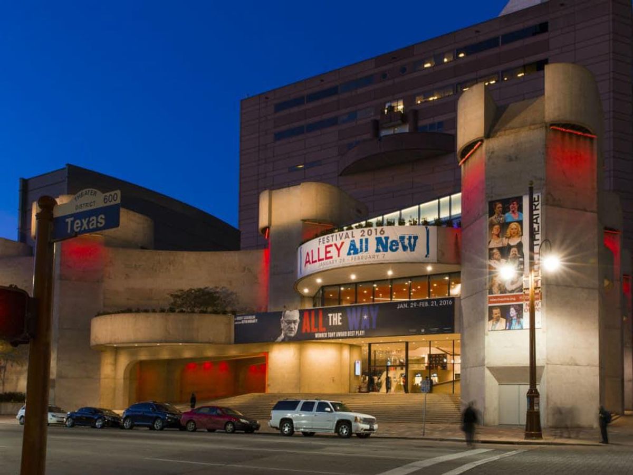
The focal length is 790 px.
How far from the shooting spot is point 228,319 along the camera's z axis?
2256 inches

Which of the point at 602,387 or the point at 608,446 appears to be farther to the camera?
the point at 602,387

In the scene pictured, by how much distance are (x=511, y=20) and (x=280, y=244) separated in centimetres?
3800

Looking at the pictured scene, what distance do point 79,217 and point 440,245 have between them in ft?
125

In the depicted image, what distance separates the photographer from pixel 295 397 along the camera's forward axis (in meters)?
51.9

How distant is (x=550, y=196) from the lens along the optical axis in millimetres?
38281

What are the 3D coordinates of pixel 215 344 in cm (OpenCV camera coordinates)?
(-725, 766, 5688)

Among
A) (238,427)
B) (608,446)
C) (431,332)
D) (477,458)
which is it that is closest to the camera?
(477,458)

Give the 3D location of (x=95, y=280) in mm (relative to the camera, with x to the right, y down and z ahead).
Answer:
(-17192, 3340, 61594)

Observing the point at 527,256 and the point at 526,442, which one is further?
the point at 527,256

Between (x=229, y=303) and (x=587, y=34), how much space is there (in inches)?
1663

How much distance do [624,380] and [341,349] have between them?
20293mm

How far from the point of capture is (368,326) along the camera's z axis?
48.9m

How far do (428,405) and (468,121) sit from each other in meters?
15.6

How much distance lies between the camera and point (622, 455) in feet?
74.2

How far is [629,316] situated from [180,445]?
146ft

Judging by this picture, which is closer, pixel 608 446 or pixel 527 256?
pixel 608 446

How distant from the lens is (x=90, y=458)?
2167cm

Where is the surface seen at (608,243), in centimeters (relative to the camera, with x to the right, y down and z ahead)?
(1904, 36, 5169)

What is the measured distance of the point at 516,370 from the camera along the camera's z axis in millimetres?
38031

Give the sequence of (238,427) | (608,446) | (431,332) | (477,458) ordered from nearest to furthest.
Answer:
(477,458), (608,446), (238,427), (431,332)

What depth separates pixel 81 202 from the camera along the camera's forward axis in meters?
7.83

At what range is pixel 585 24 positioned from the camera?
246ft
